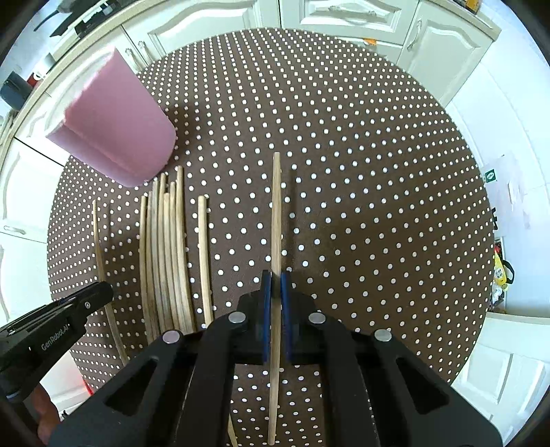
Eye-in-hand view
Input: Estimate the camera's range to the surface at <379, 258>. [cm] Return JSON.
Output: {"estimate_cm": 11.7}
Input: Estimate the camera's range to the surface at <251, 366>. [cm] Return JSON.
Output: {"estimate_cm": 10.8}
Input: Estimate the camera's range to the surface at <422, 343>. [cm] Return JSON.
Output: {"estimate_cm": 10.1}
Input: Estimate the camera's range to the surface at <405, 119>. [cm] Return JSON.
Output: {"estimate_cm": 13.7}
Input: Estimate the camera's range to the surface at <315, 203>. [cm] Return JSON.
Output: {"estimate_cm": 12.7}
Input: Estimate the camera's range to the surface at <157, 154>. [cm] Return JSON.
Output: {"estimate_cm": 13.5}
